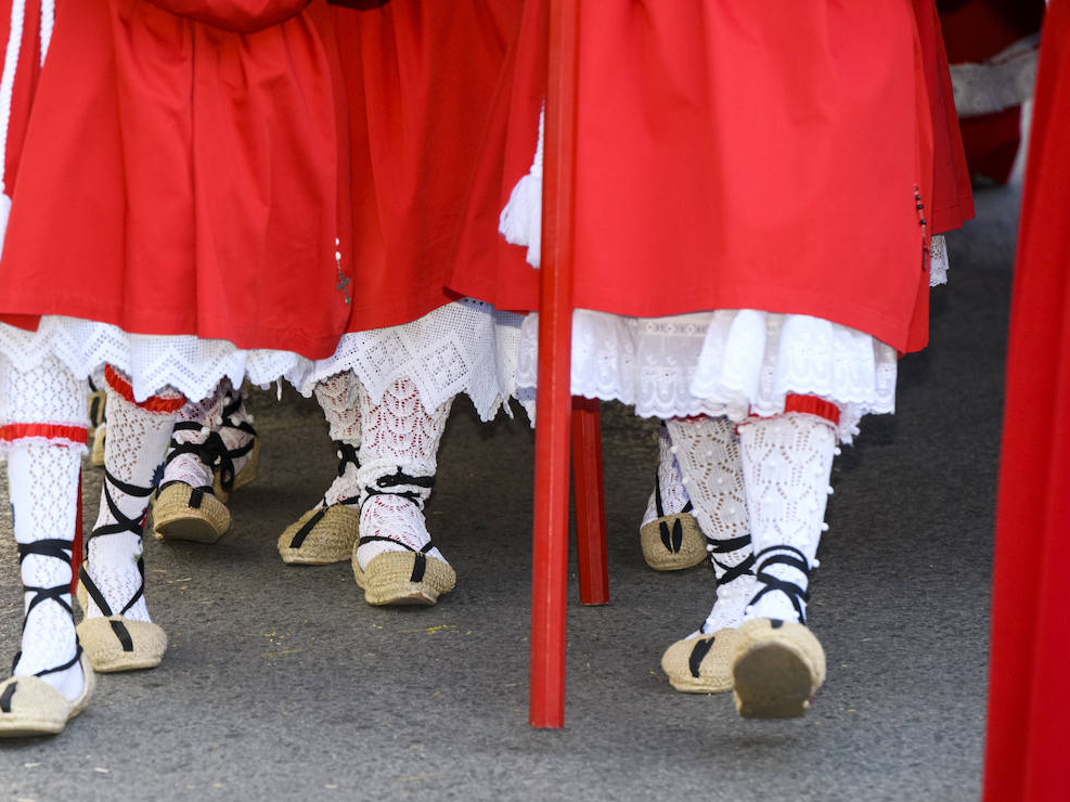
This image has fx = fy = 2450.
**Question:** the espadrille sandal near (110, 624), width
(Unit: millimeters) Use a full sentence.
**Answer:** The breadth of the espadrille sandal near (110, 624) is about 90 millimeters.

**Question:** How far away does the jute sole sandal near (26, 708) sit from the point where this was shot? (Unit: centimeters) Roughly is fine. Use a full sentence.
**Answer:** The z-distance from the camera to the jute sole sandal near (26, 708) is 305 centimeters.

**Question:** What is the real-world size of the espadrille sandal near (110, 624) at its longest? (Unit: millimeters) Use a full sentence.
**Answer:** The object referred to as the espadrille sandal near (110, 624) is roughly 265 millimeters long.

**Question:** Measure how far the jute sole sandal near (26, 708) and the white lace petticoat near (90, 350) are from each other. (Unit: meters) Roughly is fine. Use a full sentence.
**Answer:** As the crow flies, the jute sole sandal near (26, 708) to the white lace petticoat near (90, 350) is 0.45 meters.

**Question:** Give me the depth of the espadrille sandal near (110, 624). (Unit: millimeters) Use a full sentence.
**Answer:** Looking through the camera, the espadrille sandal near (110, 624) is about 3342 millimeters away.

